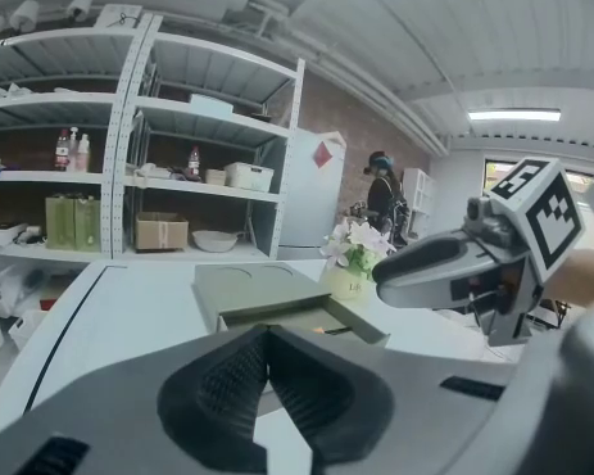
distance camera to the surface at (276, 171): 1282 mm
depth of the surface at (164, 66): 861 mm
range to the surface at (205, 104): 834 mm
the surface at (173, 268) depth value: 437 mm
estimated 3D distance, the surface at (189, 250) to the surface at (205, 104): 864 mm
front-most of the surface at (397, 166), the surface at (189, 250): the surface at (189, 250)
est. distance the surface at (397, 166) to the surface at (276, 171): 2650 mm
